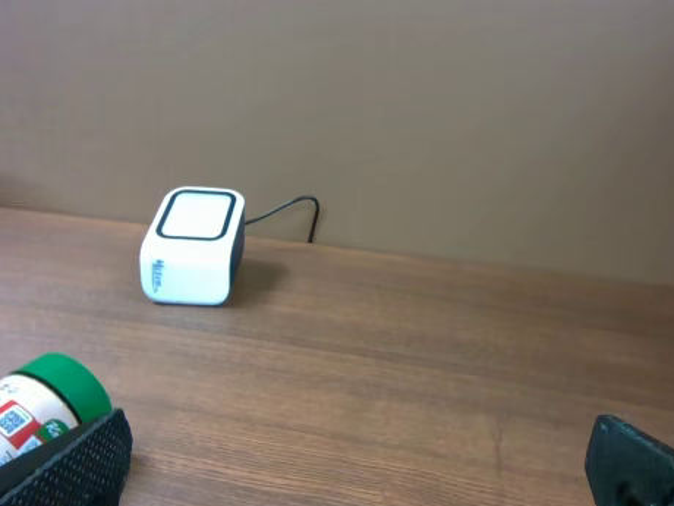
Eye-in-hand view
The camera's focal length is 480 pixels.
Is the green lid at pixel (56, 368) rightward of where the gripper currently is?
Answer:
no
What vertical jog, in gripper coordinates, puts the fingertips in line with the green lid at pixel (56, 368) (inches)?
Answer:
4.2 in down
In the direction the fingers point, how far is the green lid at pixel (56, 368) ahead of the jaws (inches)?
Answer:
6.3 in
